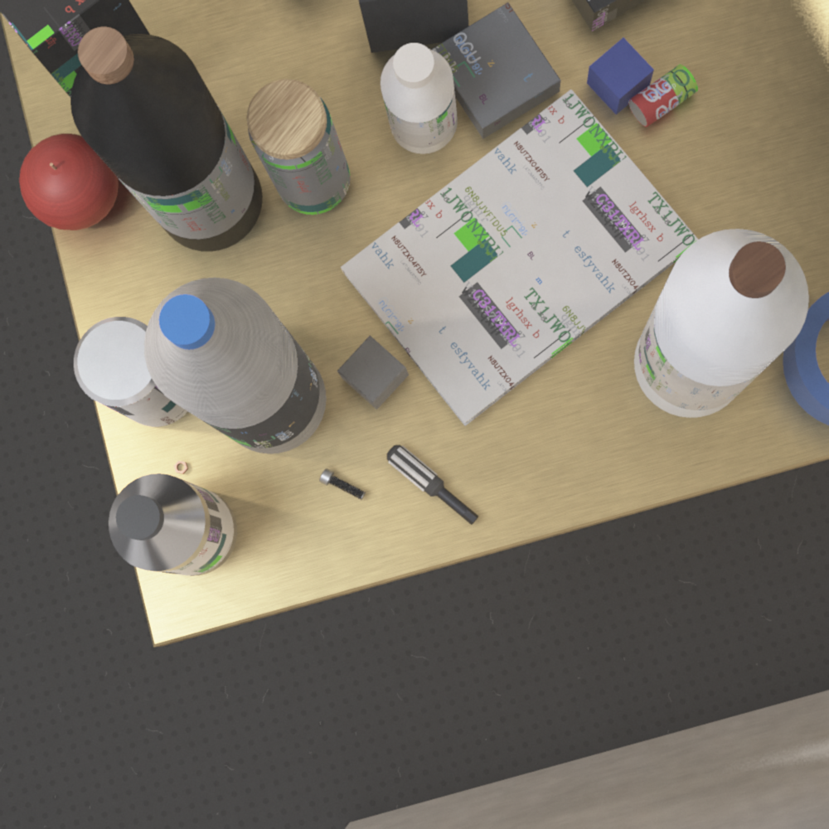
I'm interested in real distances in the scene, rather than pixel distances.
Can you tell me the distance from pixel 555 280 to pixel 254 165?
265 mm

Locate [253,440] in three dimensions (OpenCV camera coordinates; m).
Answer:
(-0.119, 0.019, 1.047)

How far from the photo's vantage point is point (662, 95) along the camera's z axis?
112.7cm

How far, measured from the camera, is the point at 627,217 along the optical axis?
1123mm

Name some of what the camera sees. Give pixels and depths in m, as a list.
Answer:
- bottle (172, 526): 0.981 m
- can (122, 372): 1.025 m

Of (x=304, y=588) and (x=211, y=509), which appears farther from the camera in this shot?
(x=304, y=588)

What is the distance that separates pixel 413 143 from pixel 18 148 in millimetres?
1150

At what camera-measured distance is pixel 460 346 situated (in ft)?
3.667

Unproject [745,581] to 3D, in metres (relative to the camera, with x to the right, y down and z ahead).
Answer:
(0.455, 0.229, 1.954)

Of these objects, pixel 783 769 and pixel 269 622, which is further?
pixel 269 622

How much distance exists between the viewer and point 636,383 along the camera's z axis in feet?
3.681

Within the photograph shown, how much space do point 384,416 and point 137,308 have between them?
221 millimetres

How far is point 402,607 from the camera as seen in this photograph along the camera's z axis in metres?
1.980

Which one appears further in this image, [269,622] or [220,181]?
[269,622]

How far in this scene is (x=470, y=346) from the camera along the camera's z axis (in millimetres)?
1117

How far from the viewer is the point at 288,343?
94.4cm

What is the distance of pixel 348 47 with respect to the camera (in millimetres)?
1176

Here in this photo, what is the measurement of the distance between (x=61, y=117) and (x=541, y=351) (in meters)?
0.446
